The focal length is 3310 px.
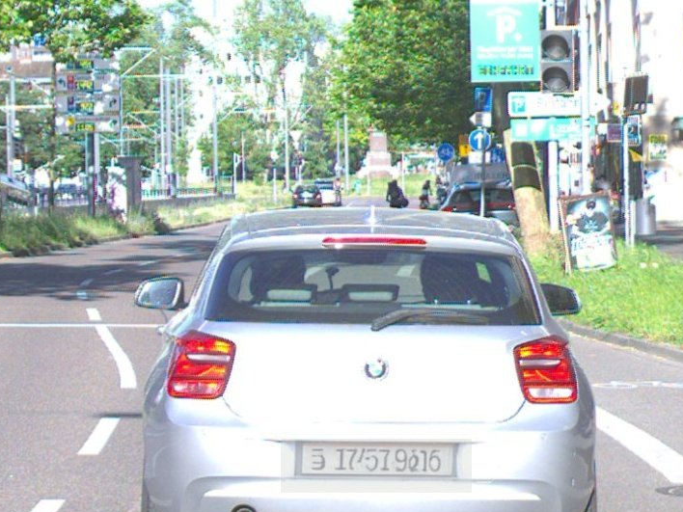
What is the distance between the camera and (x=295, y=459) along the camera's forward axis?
1180 centimetres

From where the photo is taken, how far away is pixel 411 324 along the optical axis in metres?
11.9

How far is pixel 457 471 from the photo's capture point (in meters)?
11.9

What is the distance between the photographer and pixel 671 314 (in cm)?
3112

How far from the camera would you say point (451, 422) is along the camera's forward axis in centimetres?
1237

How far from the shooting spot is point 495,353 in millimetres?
11897

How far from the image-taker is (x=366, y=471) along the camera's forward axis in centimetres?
1189

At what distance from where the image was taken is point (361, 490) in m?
11.8
